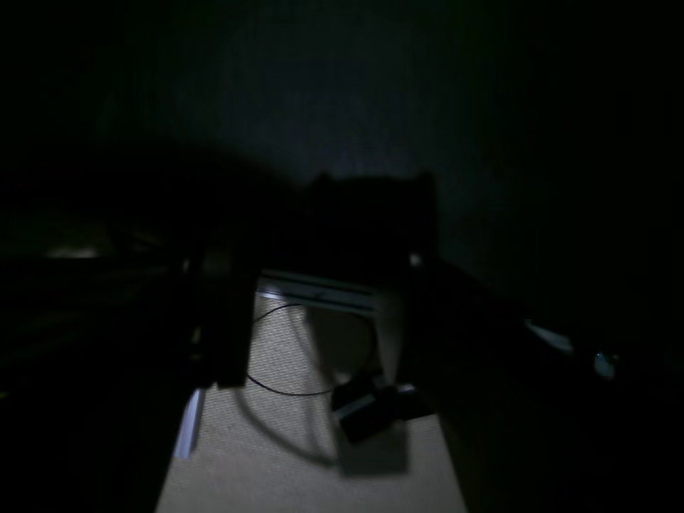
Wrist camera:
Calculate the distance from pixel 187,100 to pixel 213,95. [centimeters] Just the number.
0.8
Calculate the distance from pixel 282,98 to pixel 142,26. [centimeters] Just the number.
4.8
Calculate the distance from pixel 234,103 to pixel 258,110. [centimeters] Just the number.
0.8
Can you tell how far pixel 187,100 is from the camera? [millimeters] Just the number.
115
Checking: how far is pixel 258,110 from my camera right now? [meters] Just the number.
0.116
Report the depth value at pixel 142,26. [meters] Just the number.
0.113
